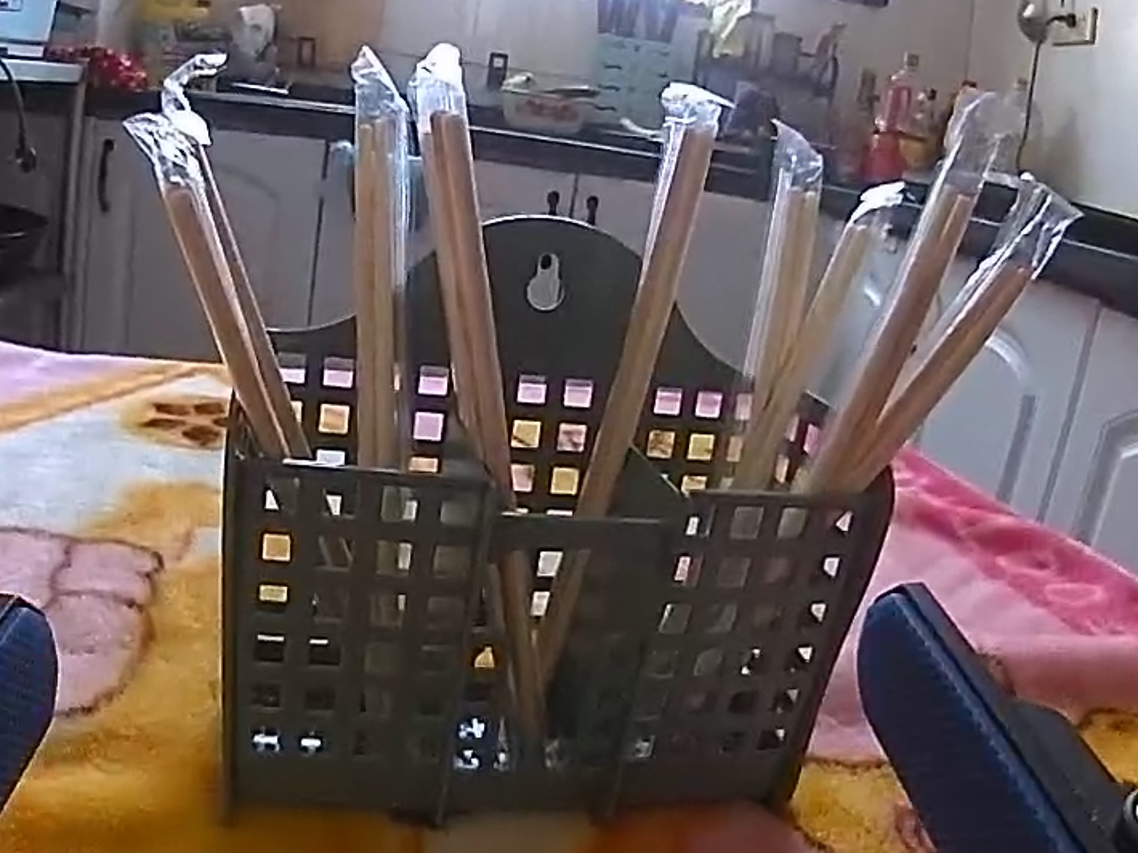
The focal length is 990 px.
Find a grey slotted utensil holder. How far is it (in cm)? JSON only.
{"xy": [359, 582], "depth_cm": 23.8}
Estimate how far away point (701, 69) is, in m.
2.049
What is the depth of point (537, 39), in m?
2.109
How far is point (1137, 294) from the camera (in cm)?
72.7
